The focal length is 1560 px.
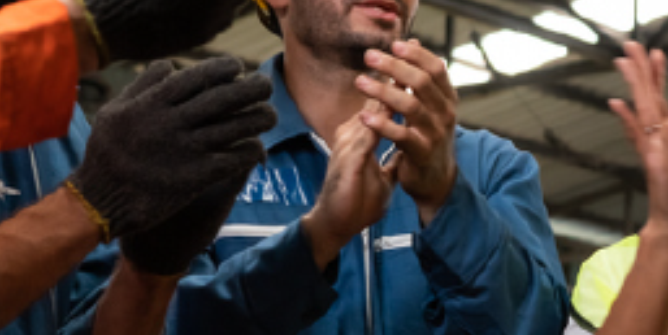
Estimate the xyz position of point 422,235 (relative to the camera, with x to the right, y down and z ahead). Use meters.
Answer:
(0.16, 0.12, 2.78)

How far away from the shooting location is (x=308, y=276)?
2.71 metres

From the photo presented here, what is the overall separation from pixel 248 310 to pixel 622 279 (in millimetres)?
653

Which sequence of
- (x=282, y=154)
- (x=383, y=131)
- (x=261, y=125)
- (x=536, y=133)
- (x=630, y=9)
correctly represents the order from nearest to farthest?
(x=261, y=125) < (x=383, y=131) < (x=282, y=154) < (x=630, y=9) < (x=536, y=133)

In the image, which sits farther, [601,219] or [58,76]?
[601,219]

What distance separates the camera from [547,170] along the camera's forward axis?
59.2 ft

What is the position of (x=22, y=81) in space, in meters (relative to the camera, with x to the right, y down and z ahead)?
(-0.33, -0.09, 1.71)

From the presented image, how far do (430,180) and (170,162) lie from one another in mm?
724

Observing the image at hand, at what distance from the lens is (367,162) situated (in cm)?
273

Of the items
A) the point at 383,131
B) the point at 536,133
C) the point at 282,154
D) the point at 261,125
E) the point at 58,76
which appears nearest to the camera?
the point at 58,76

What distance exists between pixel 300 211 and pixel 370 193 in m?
0.41

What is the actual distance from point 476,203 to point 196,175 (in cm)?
77

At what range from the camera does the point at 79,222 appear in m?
2.17

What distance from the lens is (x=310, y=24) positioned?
3366 mm

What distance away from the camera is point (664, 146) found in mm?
2404

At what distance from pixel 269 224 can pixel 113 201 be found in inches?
37.1

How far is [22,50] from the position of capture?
170 cm

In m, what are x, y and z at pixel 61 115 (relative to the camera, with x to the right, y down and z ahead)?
(-0.30, -0.06, 1.77)

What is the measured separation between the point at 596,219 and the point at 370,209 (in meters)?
17.6

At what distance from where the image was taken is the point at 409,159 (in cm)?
278

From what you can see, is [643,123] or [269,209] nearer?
[643,123]

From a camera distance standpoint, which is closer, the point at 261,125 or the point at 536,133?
the point at 261,125

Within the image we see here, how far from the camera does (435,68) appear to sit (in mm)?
2762
